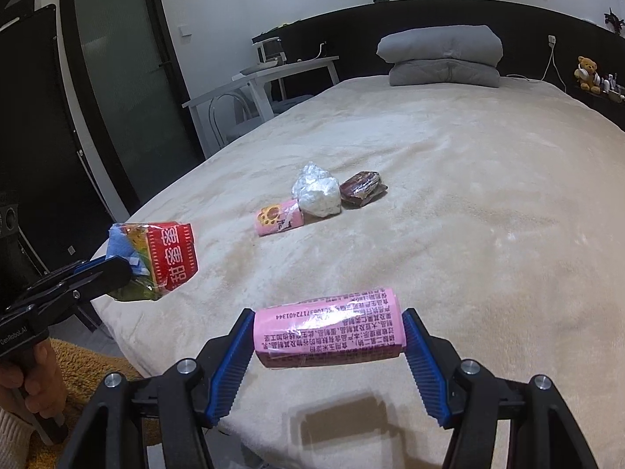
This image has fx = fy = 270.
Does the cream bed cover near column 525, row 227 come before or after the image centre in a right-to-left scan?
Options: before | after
before
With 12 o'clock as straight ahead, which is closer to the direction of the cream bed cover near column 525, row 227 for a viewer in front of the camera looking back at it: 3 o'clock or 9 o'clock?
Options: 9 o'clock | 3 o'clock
9 o'clock
